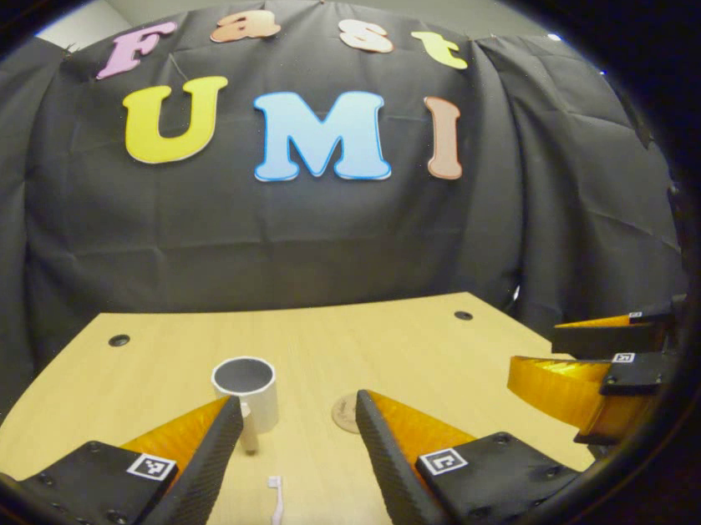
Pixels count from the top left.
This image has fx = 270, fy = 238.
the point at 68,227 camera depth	20.5 in
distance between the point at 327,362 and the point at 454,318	15.7 in
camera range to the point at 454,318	27.4 in
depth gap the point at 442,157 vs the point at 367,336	7.9 in
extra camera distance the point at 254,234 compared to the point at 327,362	9.5 in
